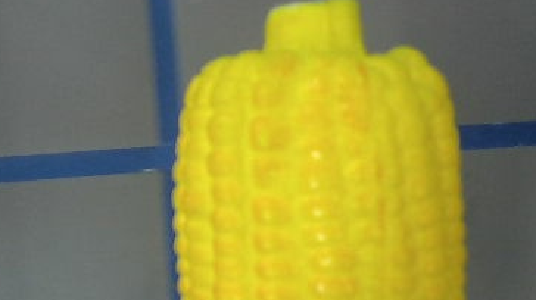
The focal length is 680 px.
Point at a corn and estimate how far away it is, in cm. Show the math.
Pixel: (317, 199)
Edge pixels: (178, 271), (463, 271)
Apparent span = 463 - 178 = 285 px
Actual span ≈ 5.2 cm
Distance = focal length * actual span / apparent span = 680 * 5.2 / 285 = 12.4 cm
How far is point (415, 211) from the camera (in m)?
0.118
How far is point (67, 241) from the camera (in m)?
0.261
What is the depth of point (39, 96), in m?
0.262
